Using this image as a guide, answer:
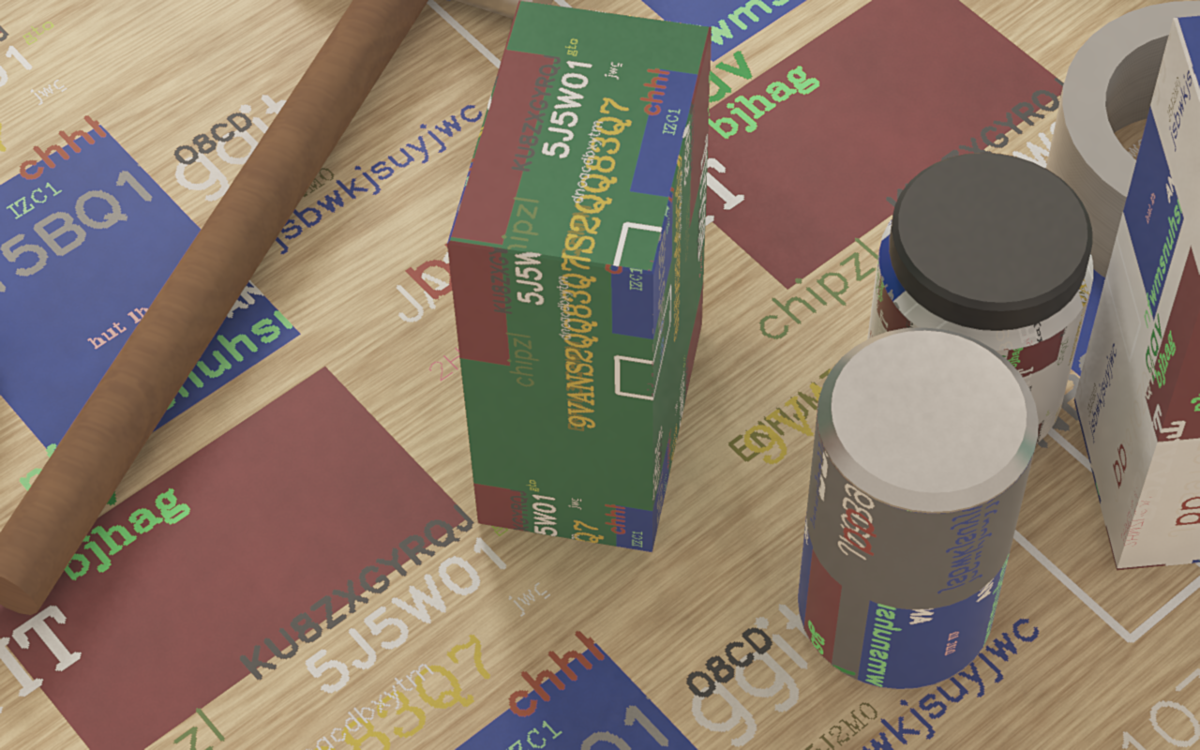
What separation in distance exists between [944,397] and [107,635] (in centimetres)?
29.8

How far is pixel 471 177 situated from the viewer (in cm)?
73.2

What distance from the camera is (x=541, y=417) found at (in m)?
0.787

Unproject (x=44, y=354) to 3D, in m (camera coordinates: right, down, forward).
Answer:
(-0.203, -0.007, 0.896)

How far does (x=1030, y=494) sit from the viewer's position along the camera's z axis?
85.6 cm

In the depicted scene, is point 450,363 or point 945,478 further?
point 450,363

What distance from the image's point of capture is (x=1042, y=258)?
793 millimetres

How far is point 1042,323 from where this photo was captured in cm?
79.8

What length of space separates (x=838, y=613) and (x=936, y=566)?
53 mm

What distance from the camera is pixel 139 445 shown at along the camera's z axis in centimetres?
85.7

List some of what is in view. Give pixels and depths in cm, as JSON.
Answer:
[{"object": "jar", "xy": [991, 265], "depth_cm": 79.2}]

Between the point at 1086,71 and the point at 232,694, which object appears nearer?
the point at 232,694

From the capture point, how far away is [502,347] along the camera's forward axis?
0.758 meters

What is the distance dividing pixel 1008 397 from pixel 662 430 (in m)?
0.129

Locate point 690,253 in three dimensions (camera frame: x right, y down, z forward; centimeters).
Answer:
(3.0, -4.0, 81.2)

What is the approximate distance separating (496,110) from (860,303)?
209mm

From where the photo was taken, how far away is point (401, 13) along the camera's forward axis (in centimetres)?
96.1

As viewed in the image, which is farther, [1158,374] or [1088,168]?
[1088,168]
